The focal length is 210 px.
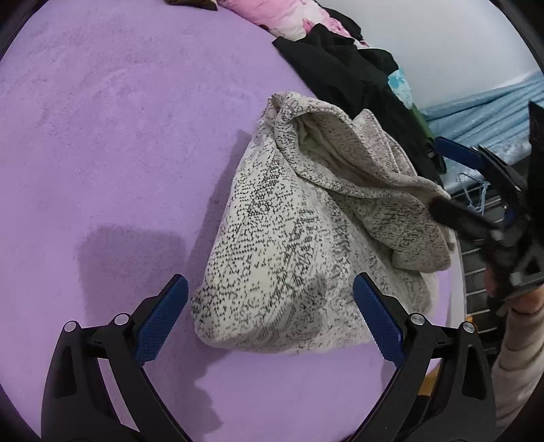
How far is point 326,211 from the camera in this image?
171 millimetres

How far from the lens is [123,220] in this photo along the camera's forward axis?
13.5 centimetres

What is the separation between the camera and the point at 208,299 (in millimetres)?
112

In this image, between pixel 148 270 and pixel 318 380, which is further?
pixel 318 380

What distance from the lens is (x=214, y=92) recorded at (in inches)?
9.66

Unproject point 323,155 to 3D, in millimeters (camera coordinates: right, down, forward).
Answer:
(49, -60, 180)

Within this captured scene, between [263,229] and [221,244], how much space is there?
0.029 meters

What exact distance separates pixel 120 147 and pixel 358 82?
0.492m

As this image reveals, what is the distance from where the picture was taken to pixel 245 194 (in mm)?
139

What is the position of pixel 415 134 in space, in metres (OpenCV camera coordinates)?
(0.389, -0.231, 0.422)

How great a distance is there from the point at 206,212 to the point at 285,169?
0.079m

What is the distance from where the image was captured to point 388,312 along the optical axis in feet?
0.234

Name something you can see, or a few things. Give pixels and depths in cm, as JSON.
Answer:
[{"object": "purple plush bed", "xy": [119, 142], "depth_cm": 14.9}, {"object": "crumpled grey-and-white speckled knit garment", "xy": [299, 238], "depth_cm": 14.1}]

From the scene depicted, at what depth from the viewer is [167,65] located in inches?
8.49

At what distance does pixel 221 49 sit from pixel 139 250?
38.0 centimetres

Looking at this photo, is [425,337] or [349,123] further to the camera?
[349,123]

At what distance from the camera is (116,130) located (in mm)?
149

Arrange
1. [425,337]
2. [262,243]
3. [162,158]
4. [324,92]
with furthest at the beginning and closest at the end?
[324,92], [162,158], [262,243], [425,337]
